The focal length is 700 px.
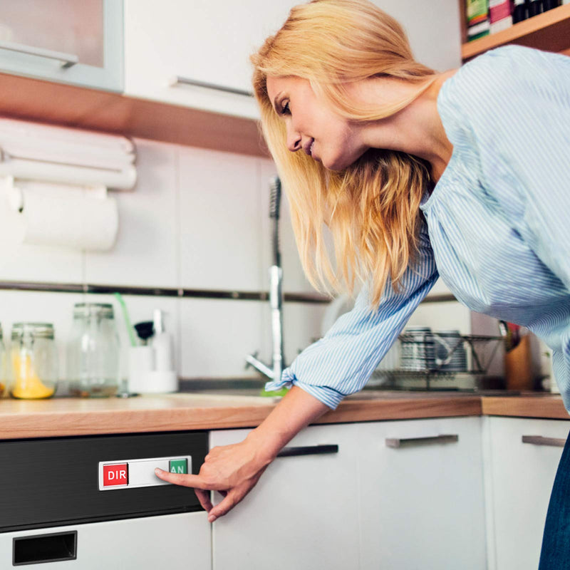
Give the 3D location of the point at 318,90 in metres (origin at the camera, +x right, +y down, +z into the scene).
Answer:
(0.05, -0.27, 0.96)

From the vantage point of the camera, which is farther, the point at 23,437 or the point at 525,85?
the point at 23,437

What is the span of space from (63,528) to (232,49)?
1.02 metres

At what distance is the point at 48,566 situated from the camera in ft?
3.08

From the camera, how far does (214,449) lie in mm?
1066

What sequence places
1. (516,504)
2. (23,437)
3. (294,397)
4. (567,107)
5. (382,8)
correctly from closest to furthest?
(567,107)
(23,437)
(294,397)
(516,504)
(382,8)

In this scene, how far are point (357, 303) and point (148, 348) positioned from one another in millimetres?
589

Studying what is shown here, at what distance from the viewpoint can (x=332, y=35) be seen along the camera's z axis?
96cm

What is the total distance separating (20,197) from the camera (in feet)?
4.80

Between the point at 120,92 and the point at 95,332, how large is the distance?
522 millimetres

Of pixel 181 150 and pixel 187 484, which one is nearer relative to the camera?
pixel 187 484

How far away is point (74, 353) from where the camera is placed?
60.3 inches

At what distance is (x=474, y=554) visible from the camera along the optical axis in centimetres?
137

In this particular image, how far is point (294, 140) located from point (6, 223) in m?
0.77

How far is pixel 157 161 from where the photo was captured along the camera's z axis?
1.72 m

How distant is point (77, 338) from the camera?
5.02ft

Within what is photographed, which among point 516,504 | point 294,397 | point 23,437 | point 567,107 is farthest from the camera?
point 516,504

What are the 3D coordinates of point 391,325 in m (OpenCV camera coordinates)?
(0.18, 0.07, 1.17)

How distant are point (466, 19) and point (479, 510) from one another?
130cm

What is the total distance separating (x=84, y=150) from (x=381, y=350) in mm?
818

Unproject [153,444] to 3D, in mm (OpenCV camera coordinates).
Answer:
(-195, 236, 1036)

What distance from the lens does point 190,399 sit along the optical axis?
1369mm
